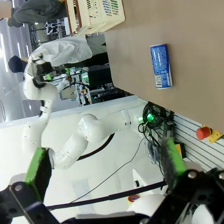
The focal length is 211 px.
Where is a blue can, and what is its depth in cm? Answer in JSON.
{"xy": [160, 65], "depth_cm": 61.6}
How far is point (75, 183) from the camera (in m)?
1.826
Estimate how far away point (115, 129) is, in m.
1.111
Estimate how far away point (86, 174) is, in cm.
183.5
